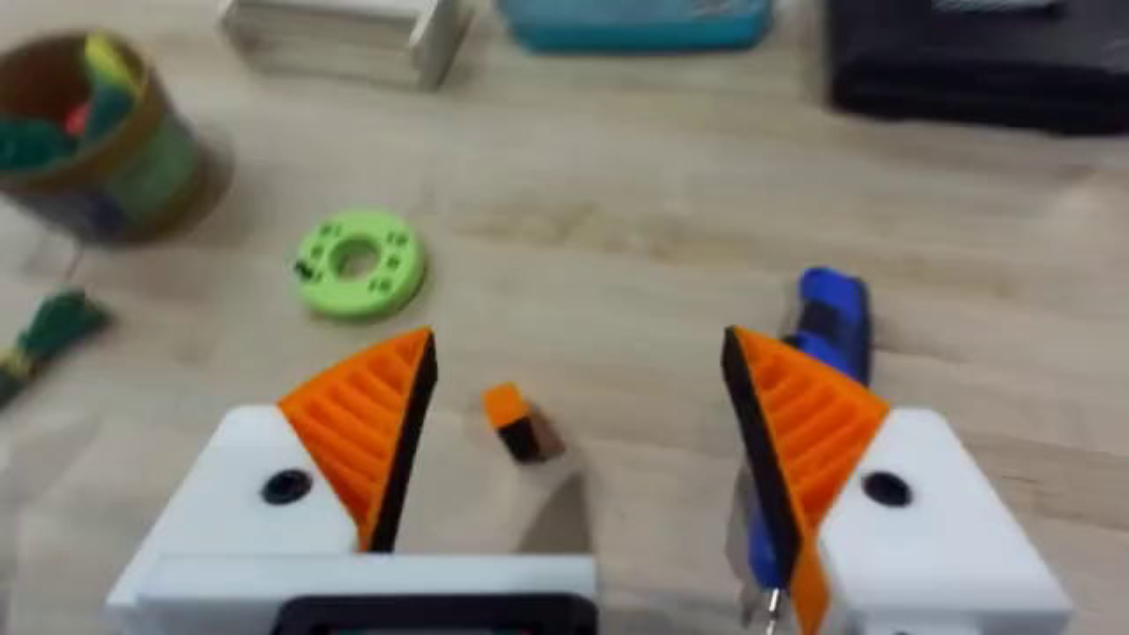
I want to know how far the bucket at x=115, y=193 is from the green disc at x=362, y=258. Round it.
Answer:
17 cm.
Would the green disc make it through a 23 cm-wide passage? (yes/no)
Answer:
Yes.
